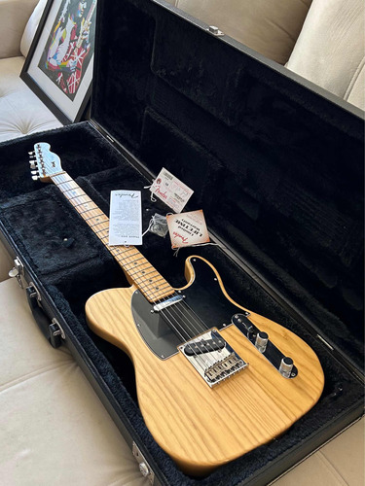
How far from the camera would you say the white warranty card seen at (126, 218) is in centimetres? Answer: 165cm
Which one is deeper in the image, the electric guitar seen at (194, 350) or the orange hang tag seen at (188, 228)? Answer: the orange hang tag
Please tell me whether pixel (30, 158) or the guitar bridge seen at (212, 358) is farther from the camera. Answer: pixel (30, 158)
What's nearer the camera in this picture, pixel (140, 411) or pixel (300, 61)? Answer: pixel (140, 411)
Checking: how far is the guitar bridge seen at (212, 358) from the white warranty card seen at (126, 218) in centimetres? Answer: 46cm
Give the depth of pixel (159, 385) relative to the camera. Measure in centimetres. Answer: 131cm
Quick check: how far is the orange hang tag seen at (188, 228) from the electric guitar seen at (194, 350) in centimetres? Answer: 36cm
